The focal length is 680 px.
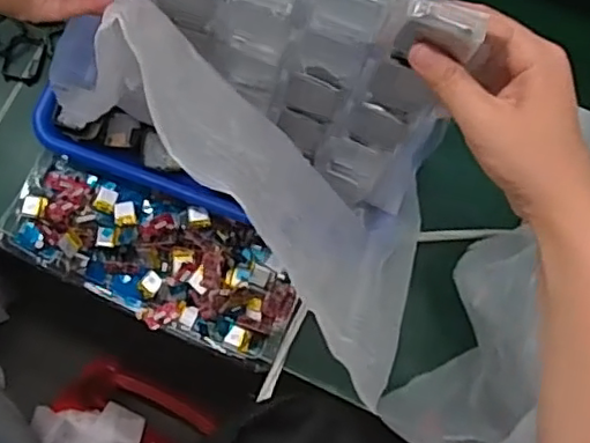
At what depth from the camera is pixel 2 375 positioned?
122.7cm

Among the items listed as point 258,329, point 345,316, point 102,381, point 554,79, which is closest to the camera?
point 554,79

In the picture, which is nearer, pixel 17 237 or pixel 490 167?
pixel 490 167

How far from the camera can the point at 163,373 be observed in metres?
1.36

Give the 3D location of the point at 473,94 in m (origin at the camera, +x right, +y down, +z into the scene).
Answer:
(0.092, -0.066, 0.357)

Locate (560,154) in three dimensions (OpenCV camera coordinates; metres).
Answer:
(0.130, -0.034, 0.351)

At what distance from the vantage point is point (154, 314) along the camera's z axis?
0.56 m

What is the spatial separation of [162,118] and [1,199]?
0.976ft

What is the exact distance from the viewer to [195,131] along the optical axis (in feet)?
1.32

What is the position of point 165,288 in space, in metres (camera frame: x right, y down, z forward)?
(-0.109, 0.055, 0.569)

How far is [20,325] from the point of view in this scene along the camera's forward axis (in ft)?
4.07

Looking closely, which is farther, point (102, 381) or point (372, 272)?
point (102, 381)

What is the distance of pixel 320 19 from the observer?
377mm

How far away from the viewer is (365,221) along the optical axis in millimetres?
569

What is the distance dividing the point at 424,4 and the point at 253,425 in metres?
0.29

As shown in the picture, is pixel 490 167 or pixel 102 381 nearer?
pixel 490 167

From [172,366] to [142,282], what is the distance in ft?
2.74

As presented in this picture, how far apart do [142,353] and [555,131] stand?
1120 mm

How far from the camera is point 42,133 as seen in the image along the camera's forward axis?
564 millimetres

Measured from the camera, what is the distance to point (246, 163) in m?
0.43

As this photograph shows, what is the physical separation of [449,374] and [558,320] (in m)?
0.26

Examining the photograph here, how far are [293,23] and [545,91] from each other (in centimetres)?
14.0

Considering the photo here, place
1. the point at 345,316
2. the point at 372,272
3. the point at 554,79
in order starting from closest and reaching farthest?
the point at 554,79 → the point at 345,316 → the point at 372,272
